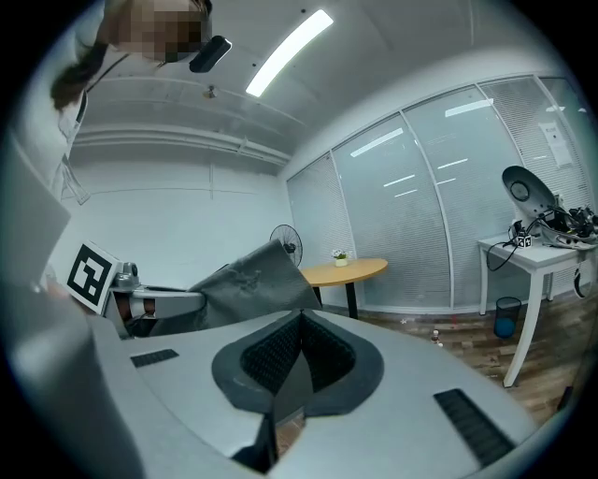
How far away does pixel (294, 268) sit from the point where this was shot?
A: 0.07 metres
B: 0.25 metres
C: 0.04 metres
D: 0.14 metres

B

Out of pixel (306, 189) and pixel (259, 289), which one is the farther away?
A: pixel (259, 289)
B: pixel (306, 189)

B

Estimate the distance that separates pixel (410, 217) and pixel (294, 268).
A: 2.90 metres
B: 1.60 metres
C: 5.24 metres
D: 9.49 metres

B

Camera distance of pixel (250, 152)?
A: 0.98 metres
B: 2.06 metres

B

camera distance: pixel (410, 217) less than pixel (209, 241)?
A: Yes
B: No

A

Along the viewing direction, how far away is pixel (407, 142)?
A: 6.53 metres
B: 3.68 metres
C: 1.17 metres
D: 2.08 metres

C

